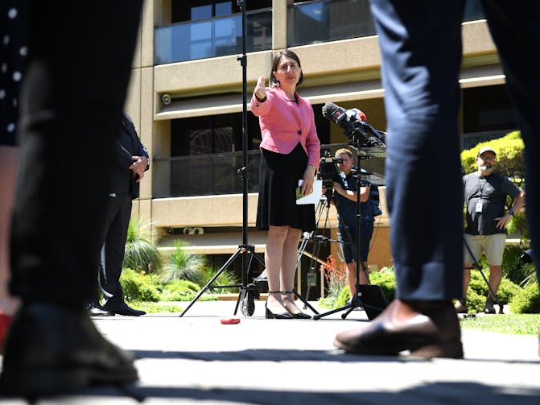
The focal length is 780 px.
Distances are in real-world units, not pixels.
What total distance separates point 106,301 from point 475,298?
14.0 feet

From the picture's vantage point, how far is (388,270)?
11.0 meters

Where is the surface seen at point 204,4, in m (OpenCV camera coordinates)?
(-1.73, -5.26, 20.72)

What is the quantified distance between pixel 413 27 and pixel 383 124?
16.6m

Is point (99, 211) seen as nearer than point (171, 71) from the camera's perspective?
Yes

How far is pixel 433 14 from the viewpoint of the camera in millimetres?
2020

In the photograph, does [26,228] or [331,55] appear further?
[331,55]

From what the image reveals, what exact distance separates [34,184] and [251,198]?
53.0 feet

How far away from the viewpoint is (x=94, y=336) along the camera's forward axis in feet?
4.40

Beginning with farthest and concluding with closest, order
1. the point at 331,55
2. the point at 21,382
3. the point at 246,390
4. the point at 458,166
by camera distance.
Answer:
the point at 331,55, the point at 458,166, the point at 246,390, the point at 21,382

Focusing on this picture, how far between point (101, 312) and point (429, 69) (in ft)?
15.1

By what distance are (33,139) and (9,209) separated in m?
0.87

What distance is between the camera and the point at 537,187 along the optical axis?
6.62ft

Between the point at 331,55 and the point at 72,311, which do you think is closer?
the point at 72,311

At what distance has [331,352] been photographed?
7.20 feet

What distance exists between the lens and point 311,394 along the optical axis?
1341 mm

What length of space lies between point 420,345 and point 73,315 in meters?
0.98

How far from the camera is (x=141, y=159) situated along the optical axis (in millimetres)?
6312

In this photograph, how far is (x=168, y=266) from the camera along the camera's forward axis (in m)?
16.6

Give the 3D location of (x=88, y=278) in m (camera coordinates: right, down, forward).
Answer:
(-0.31, 0.13, 1.32)

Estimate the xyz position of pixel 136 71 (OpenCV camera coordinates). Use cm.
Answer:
(-333, -327, 1942)

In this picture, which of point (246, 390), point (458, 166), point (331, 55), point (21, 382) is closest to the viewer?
point (21, 382)

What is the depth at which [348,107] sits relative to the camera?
18.6 meters
